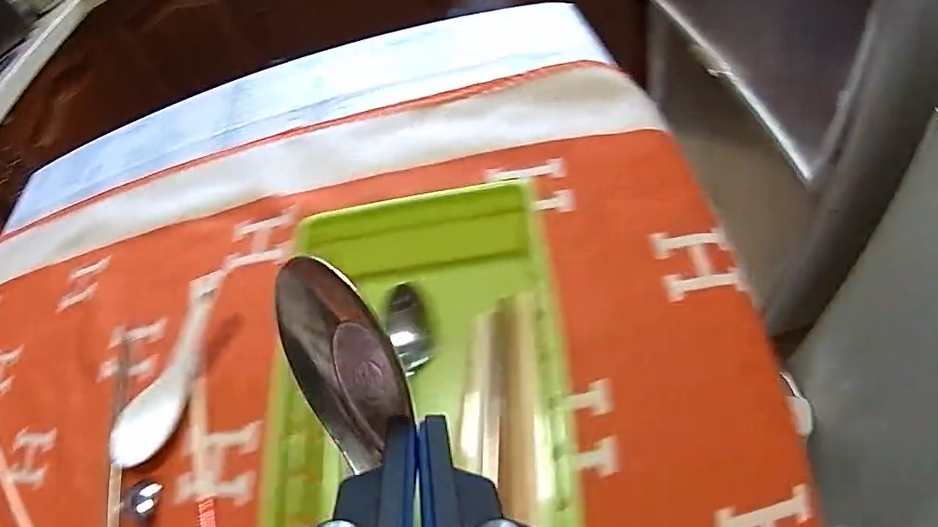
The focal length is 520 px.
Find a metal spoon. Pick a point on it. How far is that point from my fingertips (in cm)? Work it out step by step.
Where the fingertips would meet: pixel (416, 438), depth: about 12.9 cm
Metal spoon: pixel (408, 320), depth: about 25.0 cm
Forward = object depth - fingertip depth = 25.0 - 12.9 = 12.1 cm
Right of the fingertips: about -0.3 cm
Down from the fingertips: about -2.4 cm
Total distance = sqrt(forward^2 + right^2 + down^2) = sqrt(12.1^2 + (-0.3)^2 + (-2.4)^2) = 12.3 cm
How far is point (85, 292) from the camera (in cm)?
36.0
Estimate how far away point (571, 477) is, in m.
0.167
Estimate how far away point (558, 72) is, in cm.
35.1
